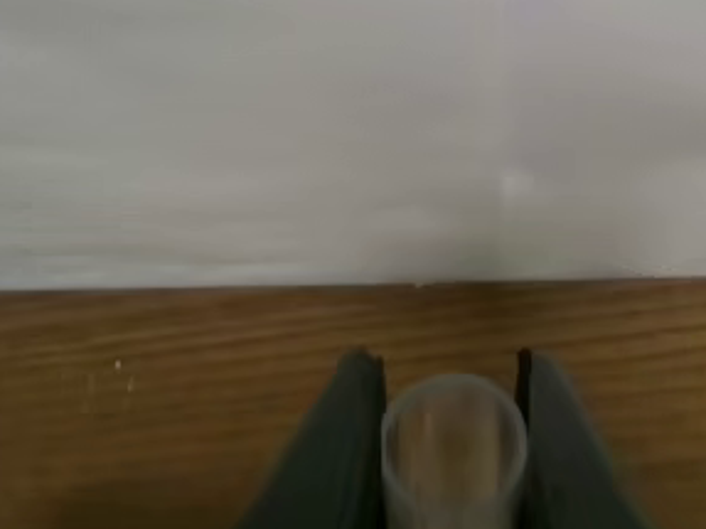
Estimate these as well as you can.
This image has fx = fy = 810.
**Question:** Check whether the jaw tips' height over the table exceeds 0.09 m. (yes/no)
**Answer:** yes

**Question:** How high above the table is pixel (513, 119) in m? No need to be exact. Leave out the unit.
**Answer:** 0.08

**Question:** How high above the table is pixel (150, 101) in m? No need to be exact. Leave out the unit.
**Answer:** 0.09

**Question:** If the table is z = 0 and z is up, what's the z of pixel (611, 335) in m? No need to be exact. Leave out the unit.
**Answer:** 0.00

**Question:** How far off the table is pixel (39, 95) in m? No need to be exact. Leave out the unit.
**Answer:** 0.10

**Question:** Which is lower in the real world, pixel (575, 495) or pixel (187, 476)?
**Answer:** pixel (187, 476)

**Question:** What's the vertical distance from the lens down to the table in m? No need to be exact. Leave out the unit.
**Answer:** 0.27

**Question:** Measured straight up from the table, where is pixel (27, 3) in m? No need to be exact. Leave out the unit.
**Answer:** 0.14

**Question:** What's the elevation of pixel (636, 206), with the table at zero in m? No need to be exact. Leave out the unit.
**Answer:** 0.04

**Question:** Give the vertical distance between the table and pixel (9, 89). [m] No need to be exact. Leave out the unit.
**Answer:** 0.10

